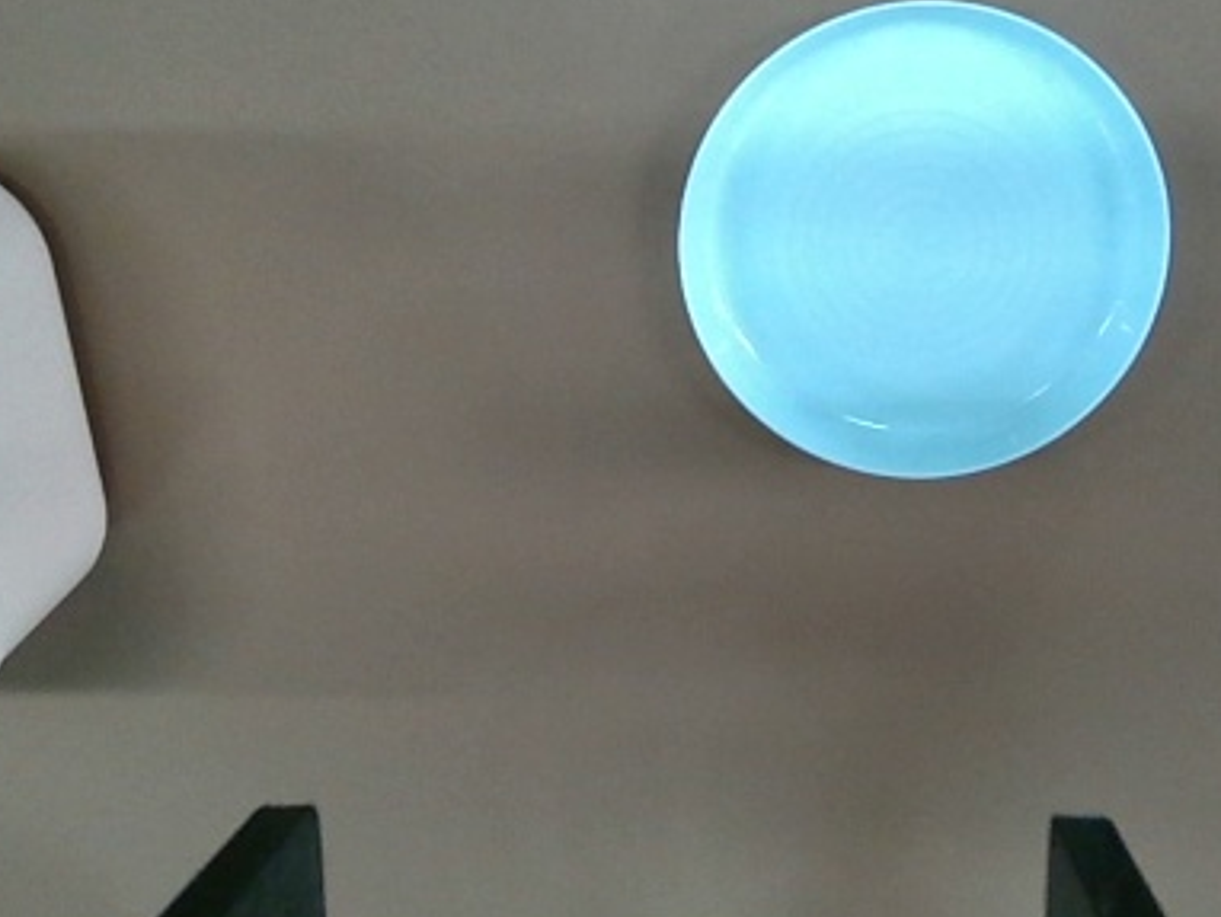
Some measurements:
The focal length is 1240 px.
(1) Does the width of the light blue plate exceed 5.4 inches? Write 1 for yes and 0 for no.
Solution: 1
